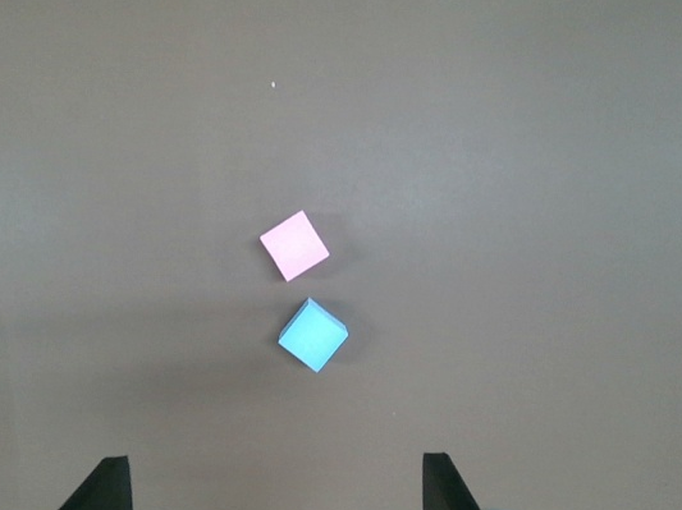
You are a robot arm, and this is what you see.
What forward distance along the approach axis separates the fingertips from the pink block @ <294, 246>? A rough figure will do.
423 millimeters.

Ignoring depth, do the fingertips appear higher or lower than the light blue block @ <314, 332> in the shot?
Lower.

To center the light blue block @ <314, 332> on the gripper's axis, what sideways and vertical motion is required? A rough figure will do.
19 millimeters to the right / 48 millimeters down.

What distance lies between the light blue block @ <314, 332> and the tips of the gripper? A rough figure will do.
425 millimeters.

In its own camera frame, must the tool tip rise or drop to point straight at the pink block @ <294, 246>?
Up.

